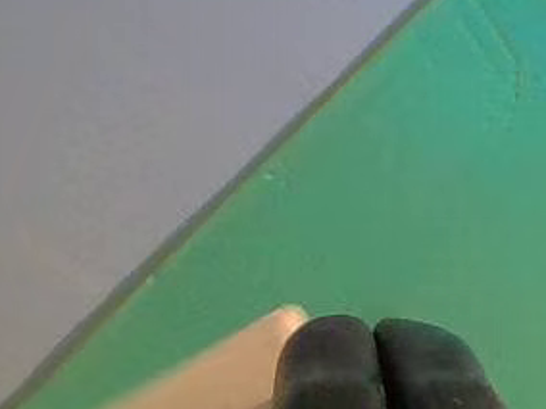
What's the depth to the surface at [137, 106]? 27.4 cm
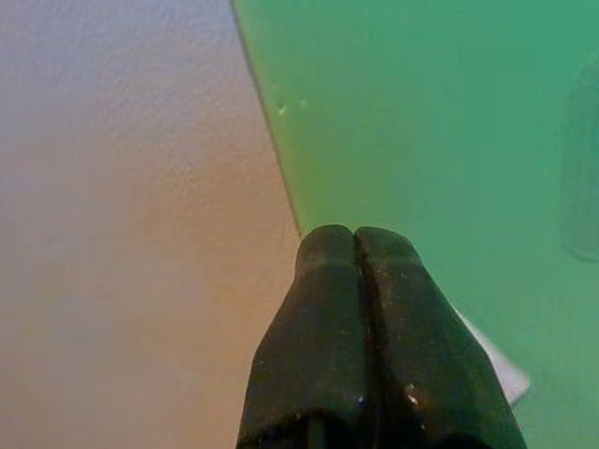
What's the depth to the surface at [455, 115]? 11.0 cm
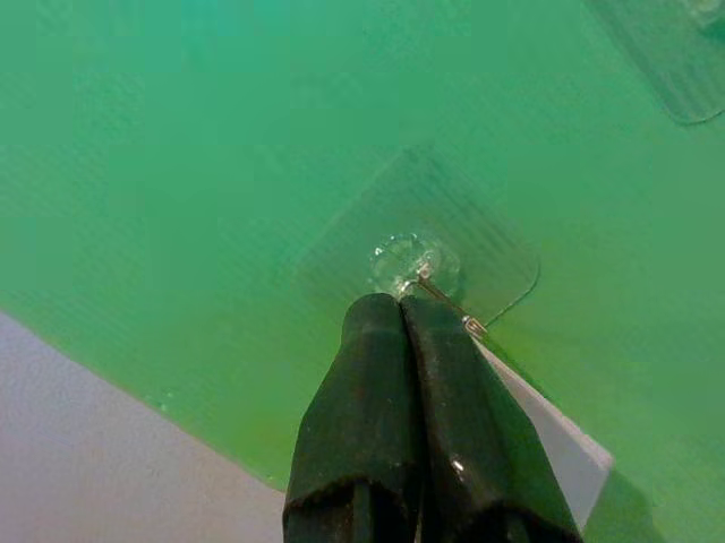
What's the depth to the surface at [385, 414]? 6.1 cm
